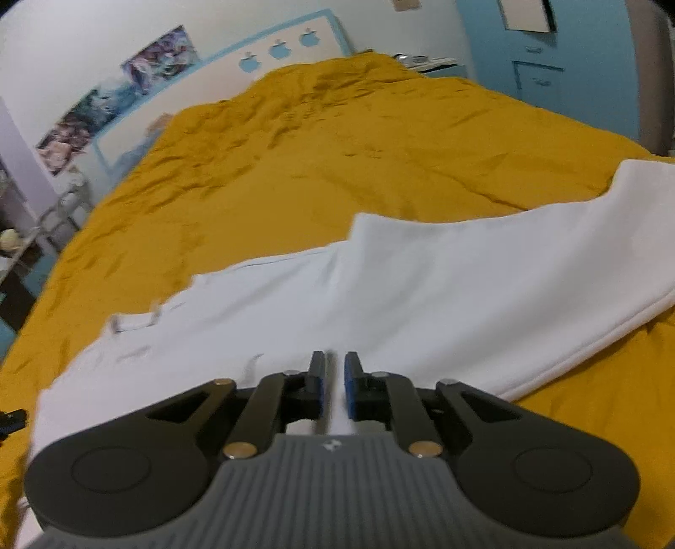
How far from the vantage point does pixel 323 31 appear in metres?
1.266

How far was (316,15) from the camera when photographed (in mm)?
1210

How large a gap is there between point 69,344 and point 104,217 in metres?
0.709

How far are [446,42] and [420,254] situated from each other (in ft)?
6.298

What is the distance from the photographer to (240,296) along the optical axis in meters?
0.317

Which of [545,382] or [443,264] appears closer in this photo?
[545,382]

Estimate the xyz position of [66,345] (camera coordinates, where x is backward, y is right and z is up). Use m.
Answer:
(-0.439, -0.517, -0.116)

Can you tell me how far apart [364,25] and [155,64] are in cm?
118.1

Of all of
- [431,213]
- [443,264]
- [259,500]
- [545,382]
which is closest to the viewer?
[259,500]

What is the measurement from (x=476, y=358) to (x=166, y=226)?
0.694 meters

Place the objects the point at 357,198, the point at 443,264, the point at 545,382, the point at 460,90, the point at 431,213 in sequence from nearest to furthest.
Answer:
1. the point at 545,382
2. the point at 443,264
3. the point at 431,213
4. the point at 357,198
5. the point at 460,90

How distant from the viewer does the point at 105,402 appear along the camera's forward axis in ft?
0.917

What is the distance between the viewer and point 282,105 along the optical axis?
39.20 inches

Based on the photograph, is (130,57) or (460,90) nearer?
(460,90)

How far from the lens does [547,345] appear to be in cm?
13.8

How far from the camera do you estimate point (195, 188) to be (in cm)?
79.3

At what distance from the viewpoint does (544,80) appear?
1.040 m

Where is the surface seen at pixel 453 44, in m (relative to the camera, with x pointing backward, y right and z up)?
(-1.399, 0.715, 1.442)

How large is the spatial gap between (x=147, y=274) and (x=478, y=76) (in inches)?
82.05

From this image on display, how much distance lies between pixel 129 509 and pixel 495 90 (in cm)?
215.5

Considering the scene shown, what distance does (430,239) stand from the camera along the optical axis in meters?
0.253

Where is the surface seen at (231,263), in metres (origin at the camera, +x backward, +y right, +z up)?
(-0.376, -0.128, 0.027)

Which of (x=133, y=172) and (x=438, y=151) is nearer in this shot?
(x=438, y=151)
